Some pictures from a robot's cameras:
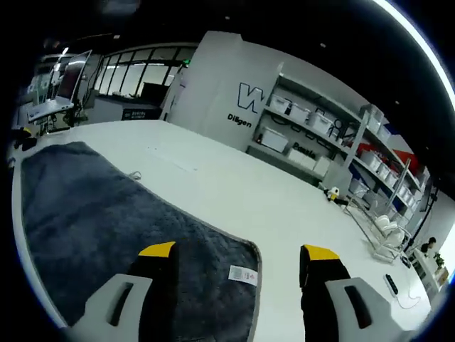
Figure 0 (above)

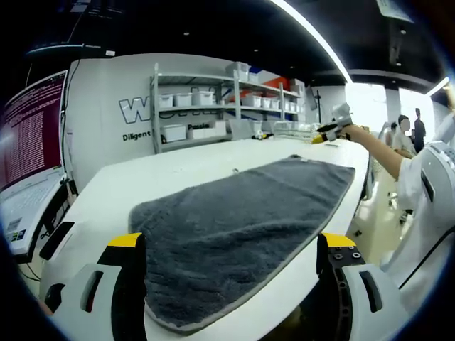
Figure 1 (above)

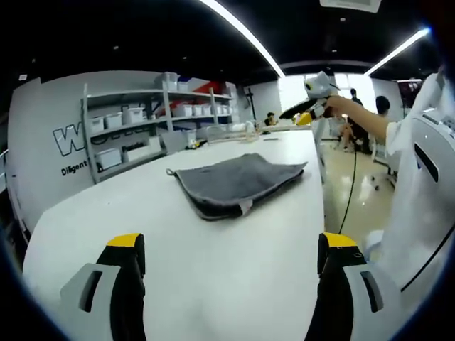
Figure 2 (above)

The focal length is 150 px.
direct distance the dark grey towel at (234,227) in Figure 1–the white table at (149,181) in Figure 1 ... 0.40 meters
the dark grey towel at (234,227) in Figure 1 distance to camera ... 0.24 meters
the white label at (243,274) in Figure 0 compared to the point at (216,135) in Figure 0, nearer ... the white label at (243,274) in Figure 0
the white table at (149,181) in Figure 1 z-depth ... 0.49 meters
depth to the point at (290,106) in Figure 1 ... 3.81 meters
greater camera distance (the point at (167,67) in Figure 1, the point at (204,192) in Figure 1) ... the point at (167,67) in Figure 1
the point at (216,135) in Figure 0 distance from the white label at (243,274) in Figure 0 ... 2.73 meters
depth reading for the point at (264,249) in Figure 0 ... 0.29 meters
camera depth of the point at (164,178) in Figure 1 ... 0.52 meters
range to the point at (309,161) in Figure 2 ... 0.50 meters
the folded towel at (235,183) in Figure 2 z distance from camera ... 0.40 meters
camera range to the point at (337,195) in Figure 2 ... 1.64 meters
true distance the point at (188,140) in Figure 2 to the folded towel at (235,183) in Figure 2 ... 2.86 meters
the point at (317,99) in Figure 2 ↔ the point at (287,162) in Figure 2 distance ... 0.26 meters
